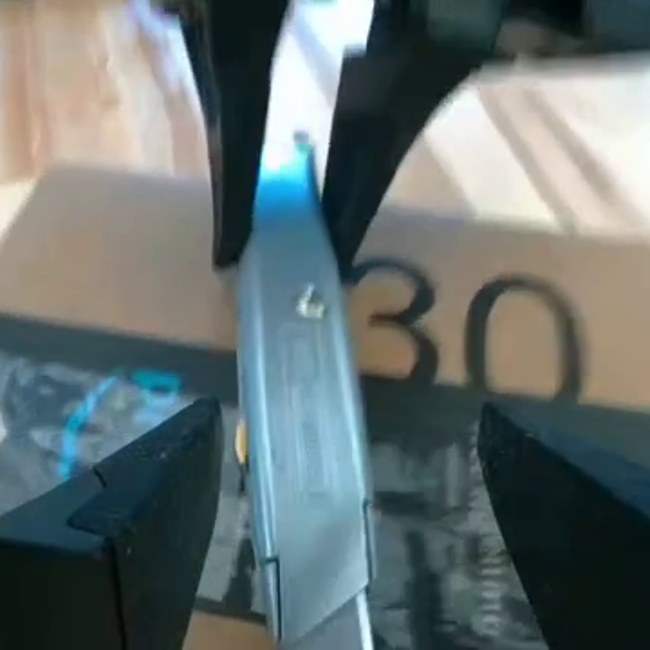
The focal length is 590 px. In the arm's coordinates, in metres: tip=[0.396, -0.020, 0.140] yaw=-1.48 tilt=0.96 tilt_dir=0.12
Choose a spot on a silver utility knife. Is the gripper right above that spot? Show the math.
Silver utility knife: pixel (282, 414)
Spot straight below the gripper: (331, 586)
Gap right in the picture ≈ -0.012 m
Gap up in the picture ≈ 0.015 m
Picture right, in the arm's axes = (cos(yaw), sin(yaw)) = (cos(-1.48), sin(-1.48)) = (0.091, -0.996)
Picture up, in the arm's axes = (-sin(yaw), cos(yaw)) = (0.996, 0.091)
Move = gap right × picture right + gap up × picture up = -0.012 × (0.091, -0.996) + 0.015 × (0.996, 0.091) = (0.014, 0.013) m
Target = tip + move = (0.396, -0.020) + (0.014, 0.013) = (0.410, -0.007) m
Length of the move = √(0.014² + 0.013²) = 0.019 m
Lined up (within 0.02 m)? 0.019 < 0.02, so yes
